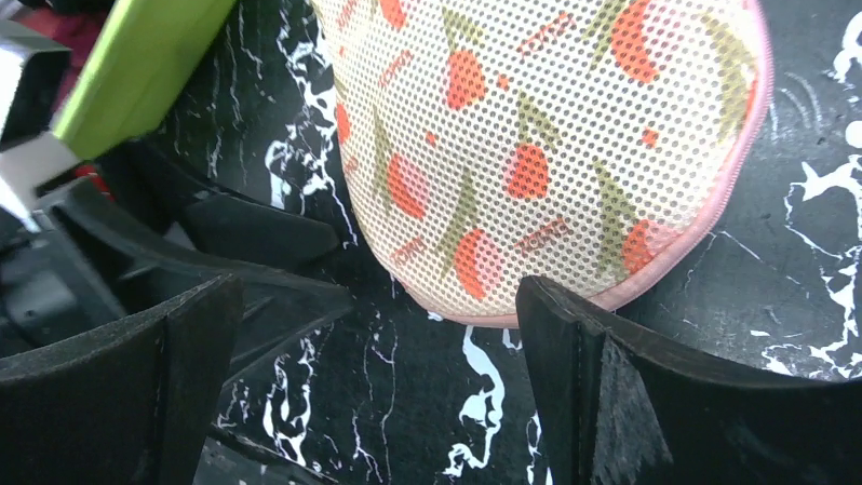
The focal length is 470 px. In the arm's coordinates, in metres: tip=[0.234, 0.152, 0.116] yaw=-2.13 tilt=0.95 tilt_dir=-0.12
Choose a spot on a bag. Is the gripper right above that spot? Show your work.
Bag: at (554, 90)
Going straight down, the gripper lands at: (451, 265)
Error right in the picture ≈ 0.045 m
Error up in the picture ≈ 0.066 m
Picture right, in the arm's axes = (cos(yaw), sin(yaw)) = (cos(-2.13), sin(-2.13)) = (-0.531, -0.848)
Picture up, in the arm's axes = (-sin(yaw), cos(yaw)) = (0.848, -0.531)
Move = error right × picture right + error up × picture up = 0.045 × (-0.531, -0.848) + 0.066 × (0.848, -0.531) = (0.032, -0.073) m
New position = tip + move = (0.234, 0.152) + (0.032, -0.073) = (0.266, 0.079) m
Length of the move = √(0.032² + (-0.073)²) = 0.080 m
Lined up (within 0.02 m)? 0.080 ≥ 0.02, so no
